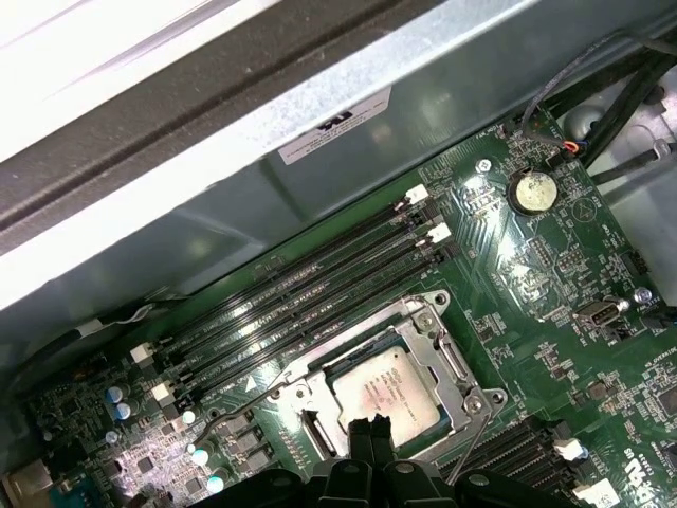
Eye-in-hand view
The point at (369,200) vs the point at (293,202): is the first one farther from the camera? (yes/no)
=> yes
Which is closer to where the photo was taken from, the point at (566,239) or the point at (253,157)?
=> the point at (253,157)
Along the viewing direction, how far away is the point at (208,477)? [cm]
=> approx. 20.3 cm
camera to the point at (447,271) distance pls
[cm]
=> approx. 20.8 cm
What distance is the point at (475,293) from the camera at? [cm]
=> approx. 20.7 cm
